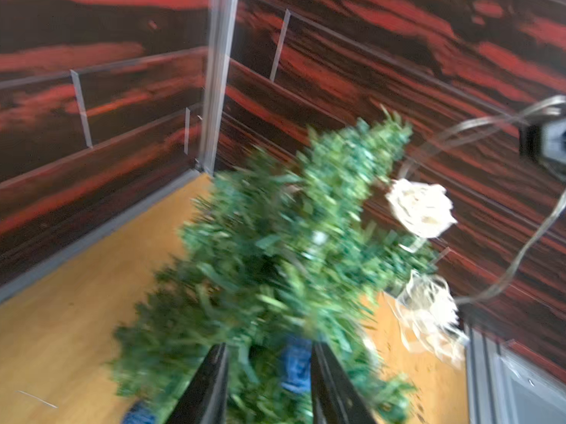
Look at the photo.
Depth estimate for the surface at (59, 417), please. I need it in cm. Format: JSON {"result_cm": 28.7}
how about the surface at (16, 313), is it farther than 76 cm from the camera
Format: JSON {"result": false}
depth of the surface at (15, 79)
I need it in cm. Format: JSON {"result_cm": 25.6}
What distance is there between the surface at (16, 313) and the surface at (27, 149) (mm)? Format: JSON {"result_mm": 220}
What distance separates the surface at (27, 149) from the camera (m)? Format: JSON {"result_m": 0.299}
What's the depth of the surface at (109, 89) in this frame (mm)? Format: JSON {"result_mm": 360}
